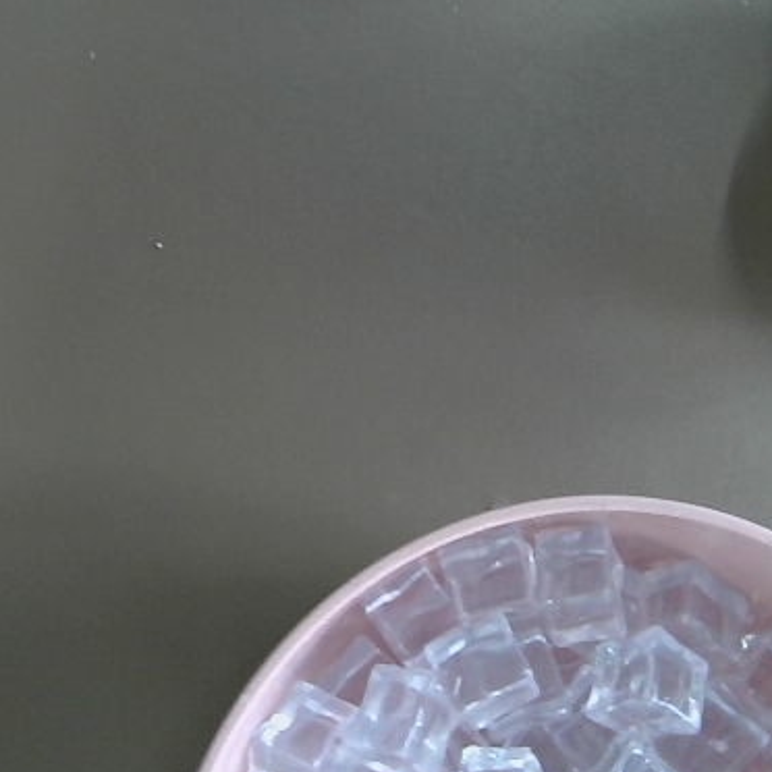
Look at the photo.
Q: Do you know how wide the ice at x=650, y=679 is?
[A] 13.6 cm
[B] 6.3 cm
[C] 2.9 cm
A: C
